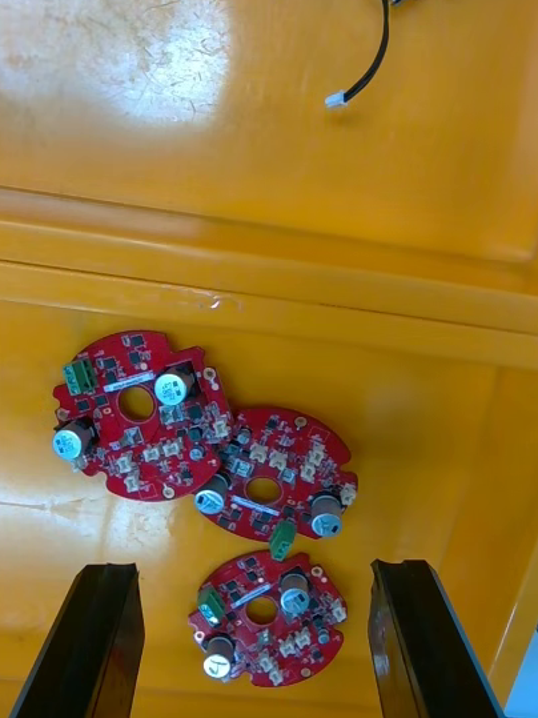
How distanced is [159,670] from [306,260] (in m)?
0.295

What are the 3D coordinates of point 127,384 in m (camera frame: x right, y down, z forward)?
(-0.072, 0.013, 0.265)

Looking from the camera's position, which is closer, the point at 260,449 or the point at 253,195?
the point at 253,195

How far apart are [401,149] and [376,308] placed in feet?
0.299

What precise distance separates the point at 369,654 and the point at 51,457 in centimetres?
23.8

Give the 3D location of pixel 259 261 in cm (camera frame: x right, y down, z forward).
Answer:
(-0.4, -3.6, 19.0)

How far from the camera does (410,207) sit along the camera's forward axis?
0.250 metres

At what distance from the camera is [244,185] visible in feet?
0.793

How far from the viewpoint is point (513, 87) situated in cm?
23.4

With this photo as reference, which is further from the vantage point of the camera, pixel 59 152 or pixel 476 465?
pixel 476 465

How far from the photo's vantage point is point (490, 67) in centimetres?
23.0

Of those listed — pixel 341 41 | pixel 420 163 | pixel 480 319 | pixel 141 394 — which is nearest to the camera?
pixel 480 319

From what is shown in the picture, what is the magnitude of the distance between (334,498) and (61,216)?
0.646 feet

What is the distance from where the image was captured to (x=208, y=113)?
23.0 centimetres

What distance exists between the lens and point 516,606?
0.265 m

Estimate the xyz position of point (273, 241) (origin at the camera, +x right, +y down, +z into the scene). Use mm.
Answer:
(2, -51, 225)

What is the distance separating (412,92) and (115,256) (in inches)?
6.07

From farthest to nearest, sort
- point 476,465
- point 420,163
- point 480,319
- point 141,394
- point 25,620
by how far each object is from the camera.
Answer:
point 25,620 > point 476,465 > point 141,394 > point 420,163 > point 480,319

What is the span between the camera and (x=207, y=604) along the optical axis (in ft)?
1.019

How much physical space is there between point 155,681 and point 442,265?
0.315 m

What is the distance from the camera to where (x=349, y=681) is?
0.351 meters

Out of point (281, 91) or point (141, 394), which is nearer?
point (281, 91)

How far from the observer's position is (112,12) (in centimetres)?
21.4
